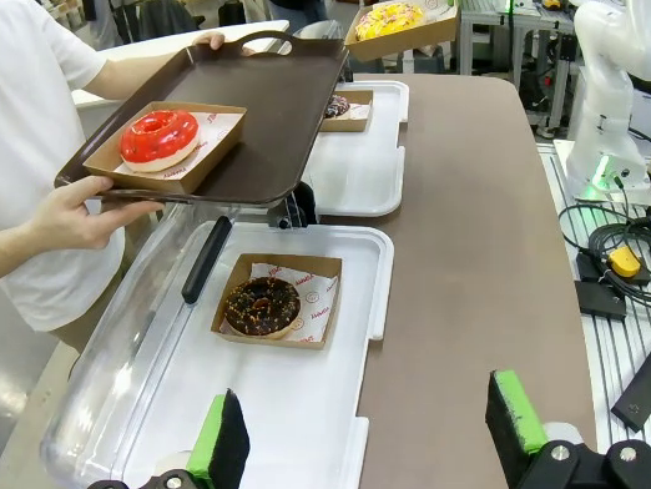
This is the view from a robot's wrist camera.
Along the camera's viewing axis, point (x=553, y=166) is 38 inches out.
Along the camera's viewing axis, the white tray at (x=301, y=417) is 18 inches out.
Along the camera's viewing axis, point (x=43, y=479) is 49 inches out.
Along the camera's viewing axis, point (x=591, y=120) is 32 inches out.
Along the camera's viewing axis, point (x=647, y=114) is 70 inches out.
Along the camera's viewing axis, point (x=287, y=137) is 19 inches out.
